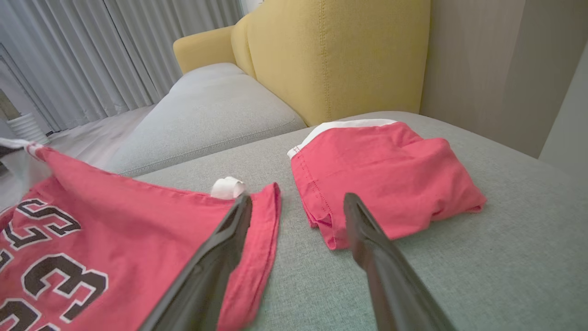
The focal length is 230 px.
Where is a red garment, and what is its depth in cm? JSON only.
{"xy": [401, 169], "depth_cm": 20.4}
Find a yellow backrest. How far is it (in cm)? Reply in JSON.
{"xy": [333, 52], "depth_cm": 49.3}
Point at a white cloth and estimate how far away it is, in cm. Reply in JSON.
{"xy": [376, 122], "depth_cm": 28.3}
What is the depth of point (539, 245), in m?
0.166
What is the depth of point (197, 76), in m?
1.707
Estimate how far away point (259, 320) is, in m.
0.155
